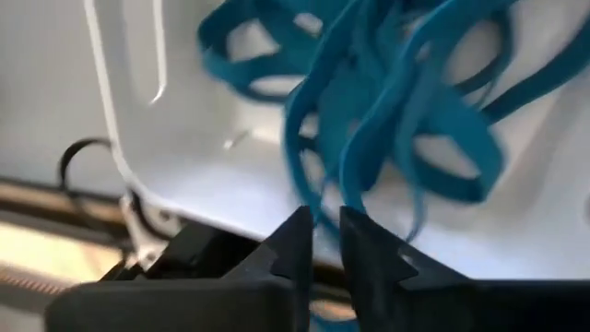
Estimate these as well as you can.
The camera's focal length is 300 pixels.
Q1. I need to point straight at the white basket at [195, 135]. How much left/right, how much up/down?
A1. Left 3 inches, up 0 inches

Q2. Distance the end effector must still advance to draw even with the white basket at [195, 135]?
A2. 4 inches

